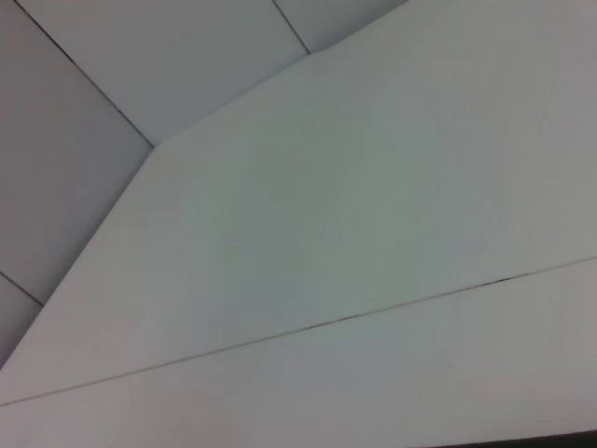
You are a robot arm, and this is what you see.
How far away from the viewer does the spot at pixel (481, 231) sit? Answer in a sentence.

In this image, the depth of the spot at pixel (481, 231) is roughly 38.7 cm.

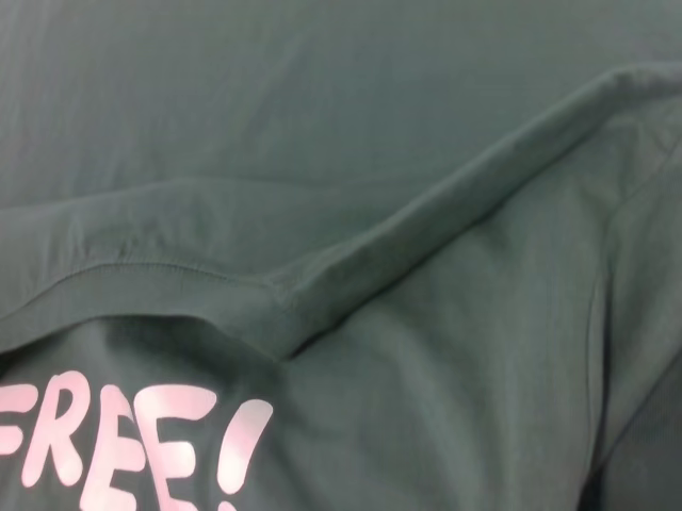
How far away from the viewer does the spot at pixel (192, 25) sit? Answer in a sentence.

In this image, the depth of the spot at pixel (192, 25) is roughly 37.2 cm.

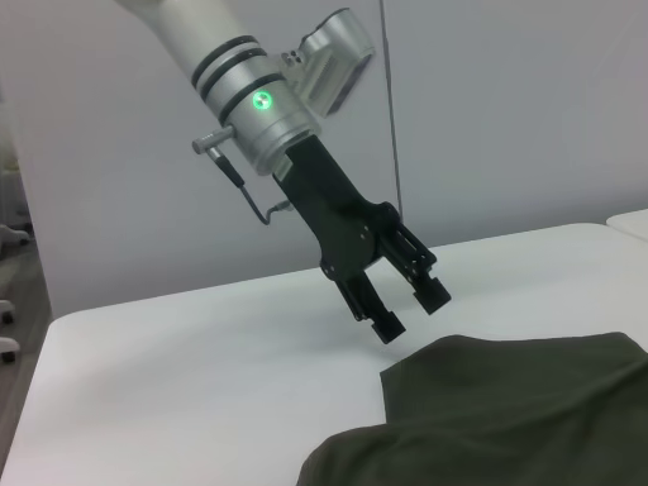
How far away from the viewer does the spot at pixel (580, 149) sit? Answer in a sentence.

In this image, the depth of the spot at pixel (580, 149) is roughly 90.5 cm.

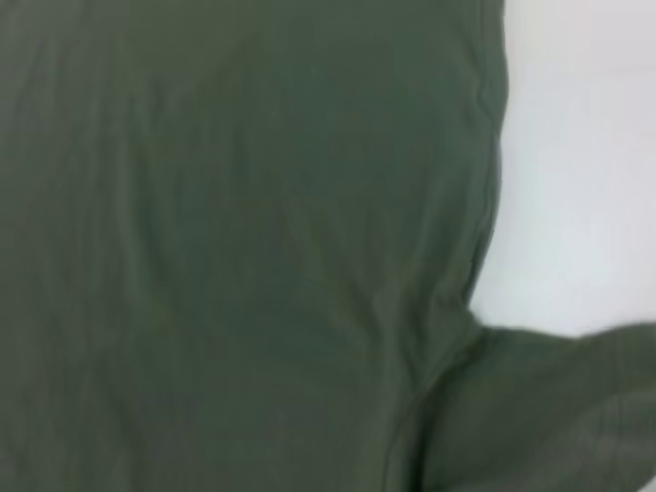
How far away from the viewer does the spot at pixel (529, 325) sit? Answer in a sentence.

In this image, the depth of the spot at pixel (529, 325) is roughly 28.8 cm.

